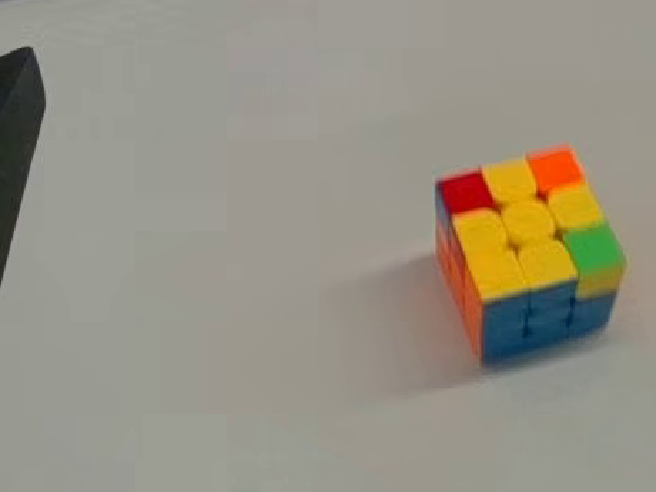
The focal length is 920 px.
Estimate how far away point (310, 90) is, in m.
0.473
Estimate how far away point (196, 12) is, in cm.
51.6
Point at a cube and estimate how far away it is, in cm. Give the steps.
Position in the image: (529, 250)
Edge pixels: (501, 161), (557, 342)
Size in the image = √((557 − 501)² + (342 − 161)²) = 189 px
Real size ≈ 7.6 cm
Depth = focal length × real size ÷ size in the image = 920 × 7.6 ÷ 189 = 37.0 cm
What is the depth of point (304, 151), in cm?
44.8
